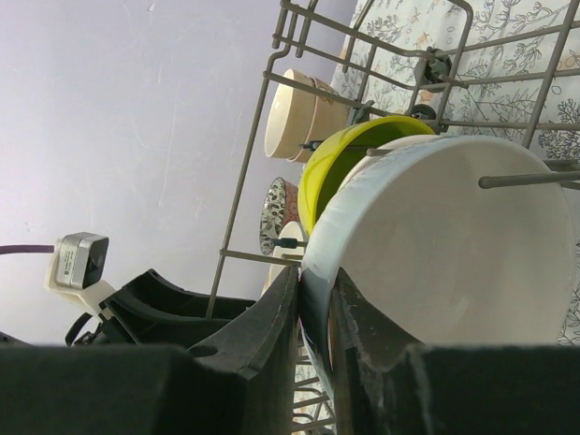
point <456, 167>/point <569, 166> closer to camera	point <456, 167>
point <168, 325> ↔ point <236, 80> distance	45.5 centimetres
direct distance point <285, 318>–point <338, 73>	57.6 centimetres
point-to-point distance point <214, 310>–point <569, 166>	32.0 centimetres
